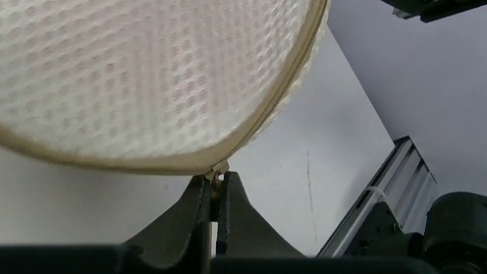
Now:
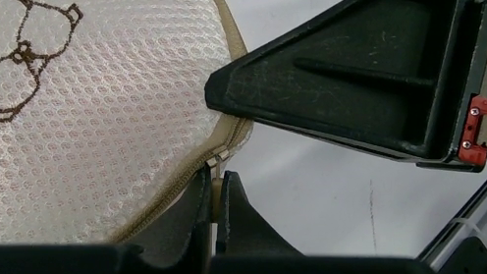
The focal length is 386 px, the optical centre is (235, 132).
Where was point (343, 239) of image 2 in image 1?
[288, 204]
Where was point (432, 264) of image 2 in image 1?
[353, 227]
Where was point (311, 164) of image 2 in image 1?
[261, 135]
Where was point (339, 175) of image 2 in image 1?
[283, 146]
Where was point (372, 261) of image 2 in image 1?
on the gripper
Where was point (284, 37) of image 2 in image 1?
moved
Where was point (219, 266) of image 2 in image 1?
on the gripper
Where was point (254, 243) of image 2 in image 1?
on the gripper
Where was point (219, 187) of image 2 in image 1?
on the gripper
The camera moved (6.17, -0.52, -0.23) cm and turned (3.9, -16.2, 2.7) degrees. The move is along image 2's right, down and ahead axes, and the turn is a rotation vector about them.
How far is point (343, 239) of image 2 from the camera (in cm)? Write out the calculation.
Match in image 1: (288, 204)
Lens distortion: small
With the camera's turn undone = (288, 204) rotated by (-3.9, 16.2, -2.7) degrees = (413, 234)
Parallax in x = 413 − 343 = 70 px
Pixels from centre = 413 − 235 = 178 px
Depth = (focal length × move right − pixels from centre × move ahead) / parallax = (386 × 6.17 − 178 × (-0.23)) / 70 = (2381.62 − (-40.94)) / 70 = 2422.56 / 70 = 34.6 cm
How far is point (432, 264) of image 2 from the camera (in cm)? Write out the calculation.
Match in image 1: (353, 227)
Lens distortion: small
With the camera's turn undone = (353, 227) rotated by (-3.9, 16.2, -2.7) degrees = (498, 262)
Parallax in x = 498 − 432 = 66 px
Pixels from centre = 498 − 235 = 263 px
Depth = (focal length × move right − pixels from centre × move ahead) / parallax = (386 × 6.17 − 263 × (-0.23)) / 66 = (2381.62 − (-60.49)) / 66 = 2442.11 / 66 = 37.0 cm
